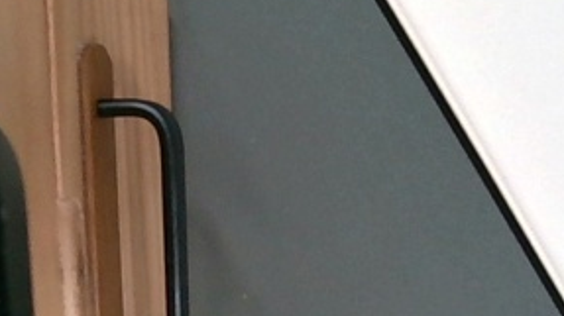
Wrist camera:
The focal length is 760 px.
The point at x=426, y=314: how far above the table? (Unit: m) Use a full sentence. Measured up from the table, the point at x=426, y=314 is at 0.000 meters.
